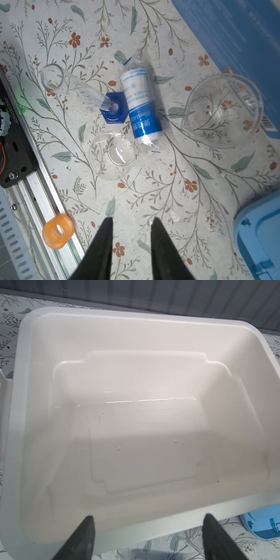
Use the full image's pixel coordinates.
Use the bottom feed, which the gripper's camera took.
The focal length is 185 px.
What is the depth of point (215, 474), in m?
0.361
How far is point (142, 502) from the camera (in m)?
0.313
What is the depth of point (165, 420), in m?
0.381
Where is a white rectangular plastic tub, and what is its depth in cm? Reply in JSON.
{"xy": [21, 426], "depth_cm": 15.8}
